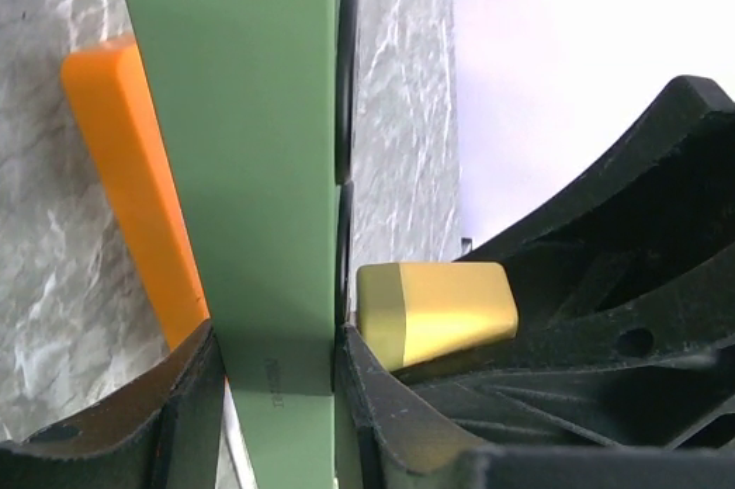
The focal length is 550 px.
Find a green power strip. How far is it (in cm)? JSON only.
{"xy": [231, 6], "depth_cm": 7.8}
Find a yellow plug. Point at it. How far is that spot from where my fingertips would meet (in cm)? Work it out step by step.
Where the fingertips would meet: pixel (281, 334), depth ≈ 14.9 cm
Yellow plug: pixel (422, 311), depth ≈ 15.7 cm
Ahead = object depth - fingertip depth = 15.7 - 14.9 = 0.8 cm
Right of the fingertips ≈ 4.0 cm
Down from the fingertips ≈ -0.6 cm
Straight-line distance = √(ahead² + right² + down²) = √(0.8² + 4.0² + (-0.6)²) = 4.1 cm
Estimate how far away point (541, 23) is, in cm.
58.9
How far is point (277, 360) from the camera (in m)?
0.137
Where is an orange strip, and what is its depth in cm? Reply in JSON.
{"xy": [103, 76], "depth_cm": 19.2}
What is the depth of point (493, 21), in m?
0.608
